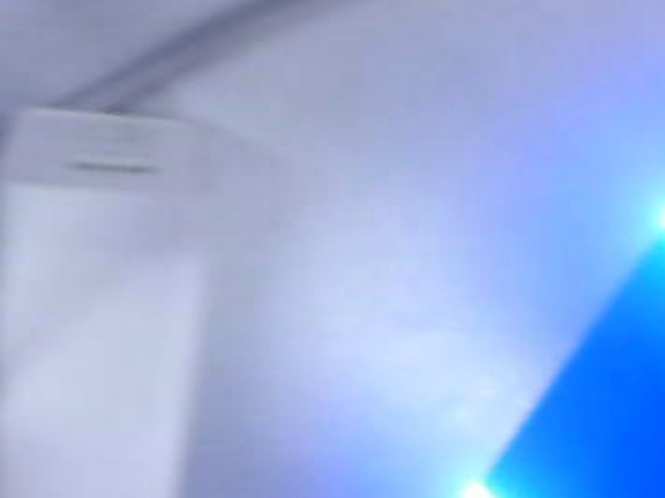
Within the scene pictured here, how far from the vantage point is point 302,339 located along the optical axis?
0.185 m

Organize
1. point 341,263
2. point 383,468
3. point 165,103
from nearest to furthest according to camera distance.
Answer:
point 165,103, point 341,263, point 383,468

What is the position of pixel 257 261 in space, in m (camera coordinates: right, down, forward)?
(-0.016, 0.003, 0.176)

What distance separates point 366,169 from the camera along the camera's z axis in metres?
0.175

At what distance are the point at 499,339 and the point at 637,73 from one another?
0.219ft

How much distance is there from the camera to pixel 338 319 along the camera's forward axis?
7.32 inches

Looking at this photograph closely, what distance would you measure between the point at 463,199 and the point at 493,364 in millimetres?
42

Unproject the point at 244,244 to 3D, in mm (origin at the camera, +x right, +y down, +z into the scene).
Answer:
(-18, -1, 174)

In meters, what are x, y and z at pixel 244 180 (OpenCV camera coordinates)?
(-0.018, -0.014, 0.169)

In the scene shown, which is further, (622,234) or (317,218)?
(622,234)

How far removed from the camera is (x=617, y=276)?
0.201 meters

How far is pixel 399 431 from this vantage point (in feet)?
0.659

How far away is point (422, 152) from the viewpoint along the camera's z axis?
0.580 ft

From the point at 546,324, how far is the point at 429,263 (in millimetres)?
35

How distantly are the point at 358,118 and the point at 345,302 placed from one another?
0.041m

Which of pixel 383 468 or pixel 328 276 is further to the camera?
pixel 383 468

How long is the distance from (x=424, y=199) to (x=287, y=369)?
4.8cm

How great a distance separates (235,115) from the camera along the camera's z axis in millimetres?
164

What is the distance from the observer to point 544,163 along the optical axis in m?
0.185

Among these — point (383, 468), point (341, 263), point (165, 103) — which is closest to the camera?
point (165, 103)

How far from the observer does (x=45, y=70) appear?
0.152m

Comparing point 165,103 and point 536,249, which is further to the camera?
point 536,249
